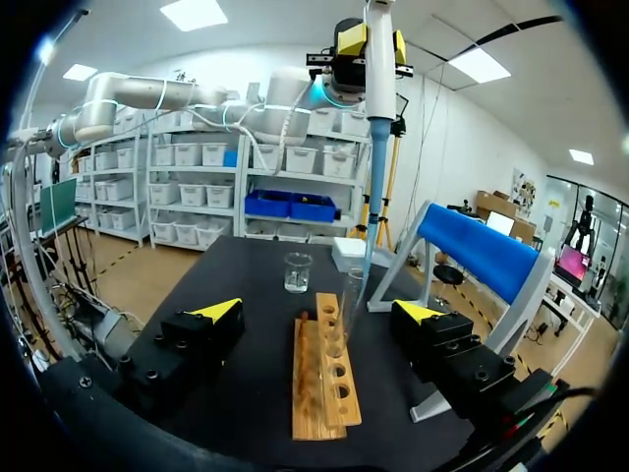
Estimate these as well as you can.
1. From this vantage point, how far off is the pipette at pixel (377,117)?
Roughly 14 centimetres.
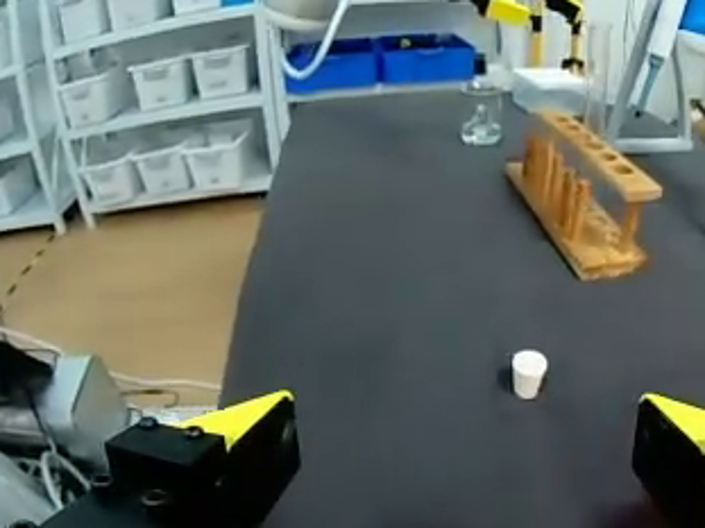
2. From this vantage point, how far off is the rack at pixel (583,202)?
Roughly 38 centimetres.
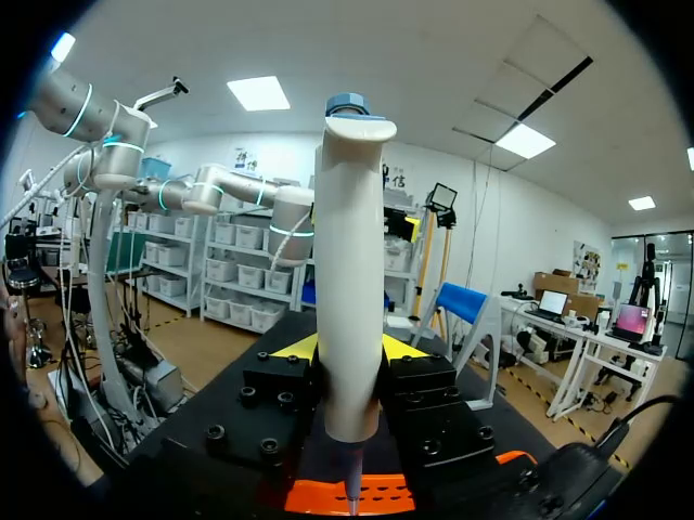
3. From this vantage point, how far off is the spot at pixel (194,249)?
Roughly 231 centimetres.
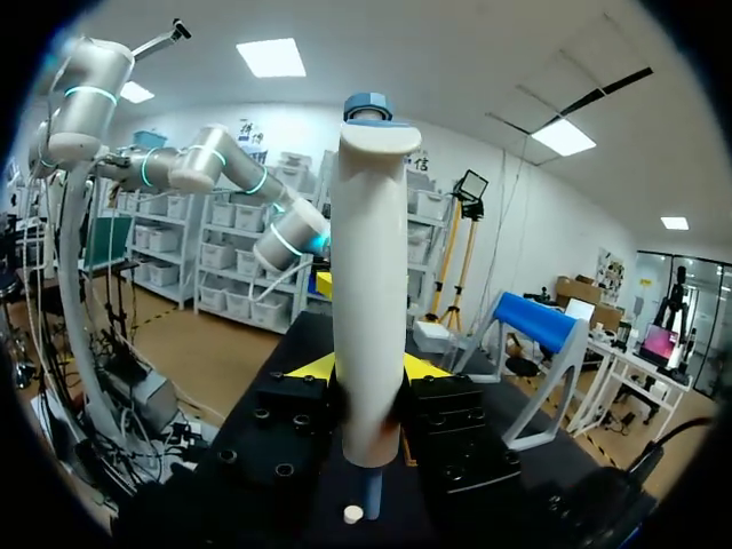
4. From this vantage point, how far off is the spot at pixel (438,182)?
Roughly 255 centimetres.
